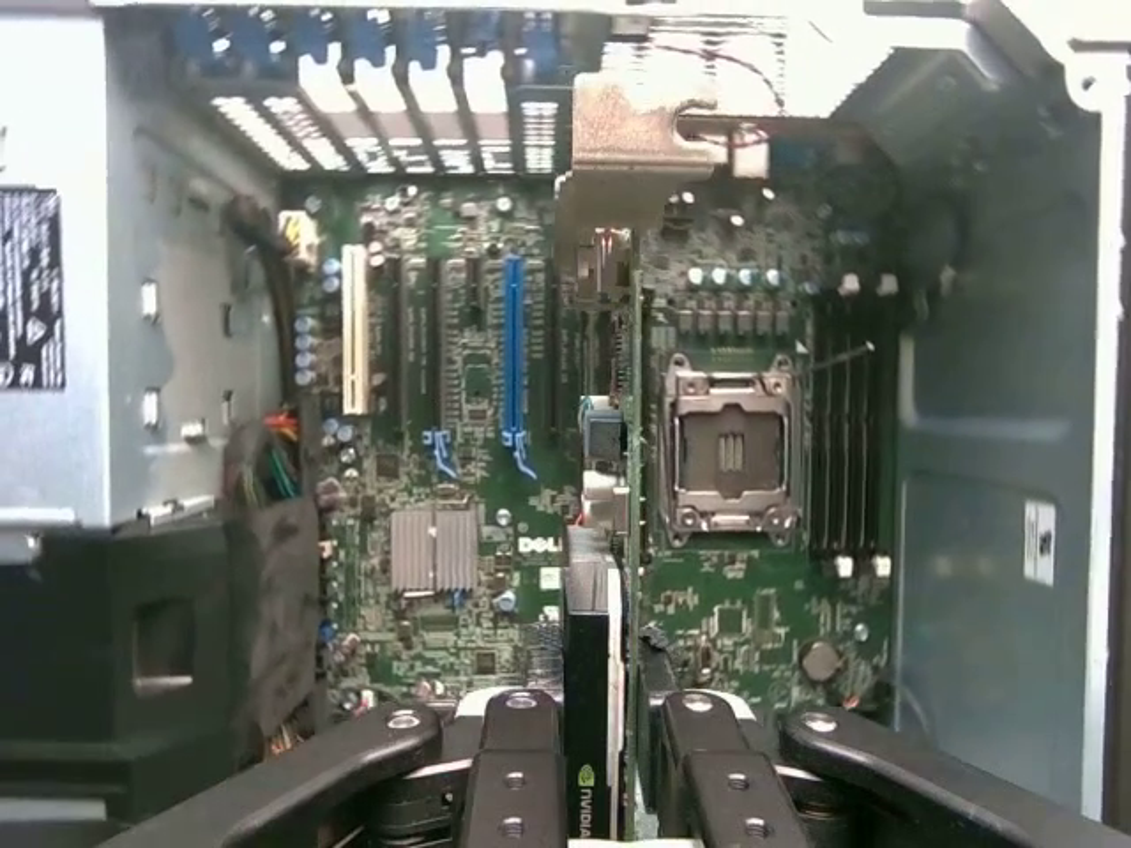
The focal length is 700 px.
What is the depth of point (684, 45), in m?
0.256
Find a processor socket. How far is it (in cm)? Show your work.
Location: (728, 463)
Opposite edges: (730, 373), (730, 530)
Span in the image = 530 - 373 = 157 px
Real span ≈ 8.4 cm
Distance = focal length · real span / span in the image = 700 · 8.4 / 157 = 37.5 cm
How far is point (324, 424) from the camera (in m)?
0.360
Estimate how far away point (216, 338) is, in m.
0.297
